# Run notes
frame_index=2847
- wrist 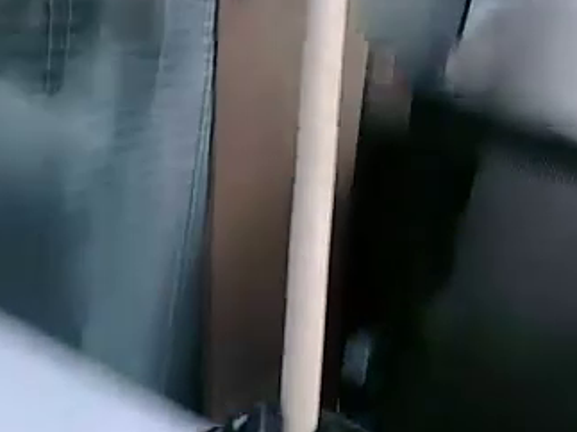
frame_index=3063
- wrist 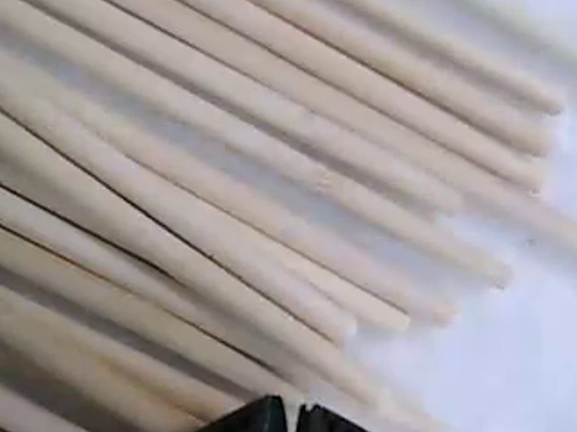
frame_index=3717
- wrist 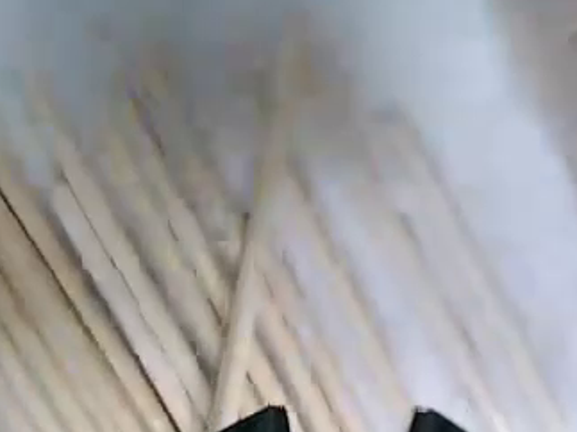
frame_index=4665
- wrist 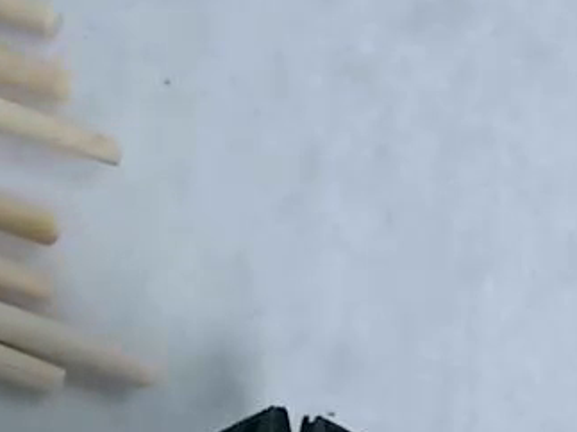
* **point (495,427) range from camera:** 15.5 cm
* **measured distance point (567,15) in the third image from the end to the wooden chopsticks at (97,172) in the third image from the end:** 9.4 cm
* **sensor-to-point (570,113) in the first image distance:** 74.5 cm
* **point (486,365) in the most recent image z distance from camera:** 15.6 cm
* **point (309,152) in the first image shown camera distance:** 12.9 cm
